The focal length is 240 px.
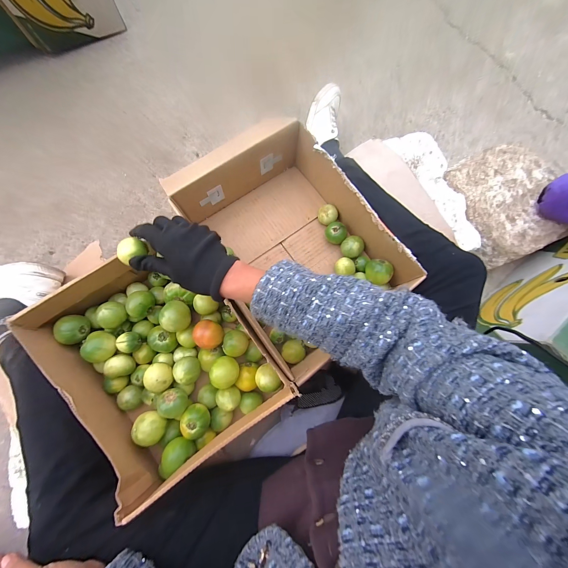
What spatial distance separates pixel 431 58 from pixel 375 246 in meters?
0.705

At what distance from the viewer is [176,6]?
668mm

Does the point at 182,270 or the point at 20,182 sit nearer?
the point at 182,270

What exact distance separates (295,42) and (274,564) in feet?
3.416

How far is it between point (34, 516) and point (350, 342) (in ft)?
1.541

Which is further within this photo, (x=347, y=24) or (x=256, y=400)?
(x=347, y=24)

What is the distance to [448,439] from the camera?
0.552ft

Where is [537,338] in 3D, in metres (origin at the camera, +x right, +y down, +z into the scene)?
(0.419, 0.089, 0.402)

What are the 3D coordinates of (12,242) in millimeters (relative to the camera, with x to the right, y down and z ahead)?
(-606, -93, 544)

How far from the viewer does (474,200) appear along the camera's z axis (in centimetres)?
57.3

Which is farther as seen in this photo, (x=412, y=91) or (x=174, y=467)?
(x=412, y=91)

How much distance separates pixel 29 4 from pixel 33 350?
73.7 centimetres

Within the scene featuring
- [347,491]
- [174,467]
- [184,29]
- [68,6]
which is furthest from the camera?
[184,29]

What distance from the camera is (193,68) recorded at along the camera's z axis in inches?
25.49

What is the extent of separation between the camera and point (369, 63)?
70.3 centimetres

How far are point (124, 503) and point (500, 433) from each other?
0.426 metres

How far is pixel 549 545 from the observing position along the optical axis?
116 mm

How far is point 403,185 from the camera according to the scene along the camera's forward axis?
550 millimetres

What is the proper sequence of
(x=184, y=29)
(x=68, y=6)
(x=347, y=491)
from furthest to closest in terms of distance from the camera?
1. (x=184, y=29)
2. (x=68, y=6)
3. (x=347, y=491)

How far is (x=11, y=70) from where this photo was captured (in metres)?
0.626

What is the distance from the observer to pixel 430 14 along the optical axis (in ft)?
2.448

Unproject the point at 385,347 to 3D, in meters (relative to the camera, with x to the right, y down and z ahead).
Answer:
(0.103, 0.064, 0.246)

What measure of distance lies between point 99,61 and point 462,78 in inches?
40.29
